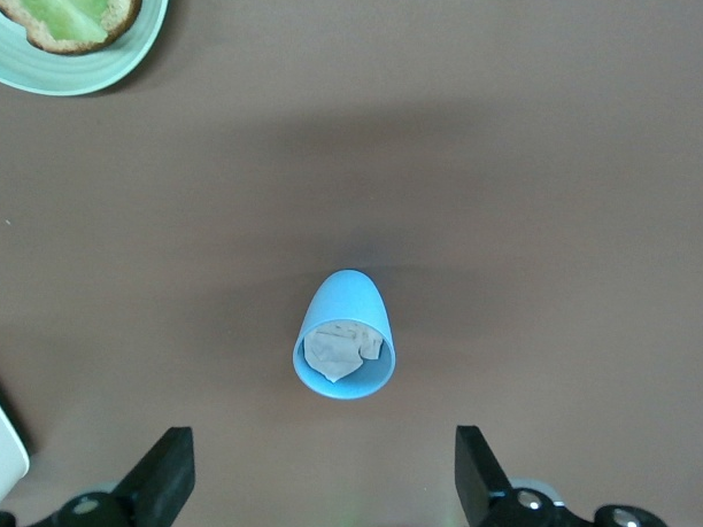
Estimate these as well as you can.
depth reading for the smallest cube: Not in frame
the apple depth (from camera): Not in the image
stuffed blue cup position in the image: 345,339
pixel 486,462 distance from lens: 12.2 centimetres
